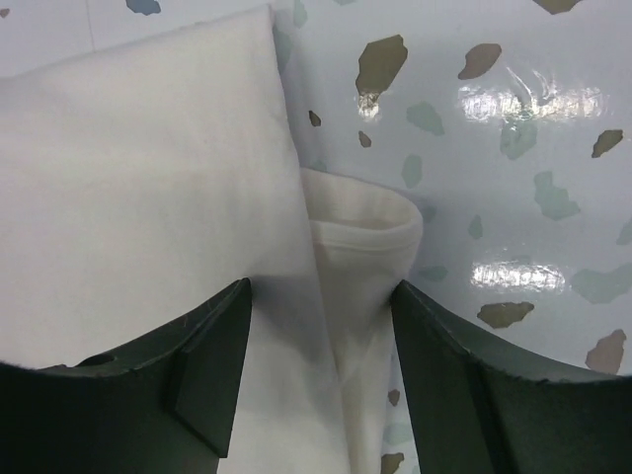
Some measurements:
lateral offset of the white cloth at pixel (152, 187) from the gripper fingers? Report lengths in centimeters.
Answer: Left by 6.9 centimeters
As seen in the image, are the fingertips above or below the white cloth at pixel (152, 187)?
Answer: Below
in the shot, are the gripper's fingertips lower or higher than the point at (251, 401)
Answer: Higher
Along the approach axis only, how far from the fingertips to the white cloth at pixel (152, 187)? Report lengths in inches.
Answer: ~1.4 inches
